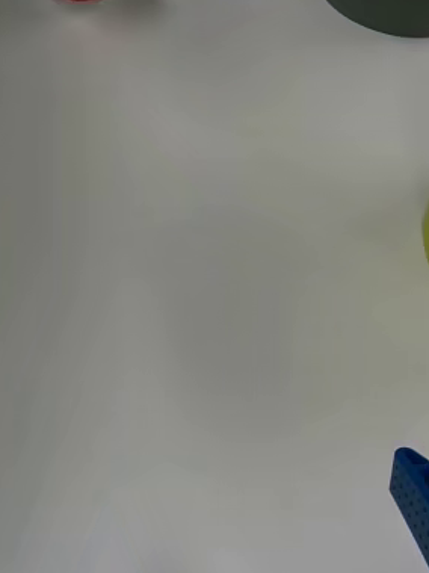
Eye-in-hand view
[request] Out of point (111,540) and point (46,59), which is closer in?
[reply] point (111,540)
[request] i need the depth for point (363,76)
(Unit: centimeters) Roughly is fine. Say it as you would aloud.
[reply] fifty-two centimetres
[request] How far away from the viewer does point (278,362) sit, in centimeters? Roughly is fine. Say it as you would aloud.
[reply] thirty-seven centimetres
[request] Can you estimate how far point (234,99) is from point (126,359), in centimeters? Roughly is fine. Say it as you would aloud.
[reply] twenty-four centimetres
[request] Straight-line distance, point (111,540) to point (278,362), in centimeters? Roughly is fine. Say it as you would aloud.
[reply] fourteen centimetres
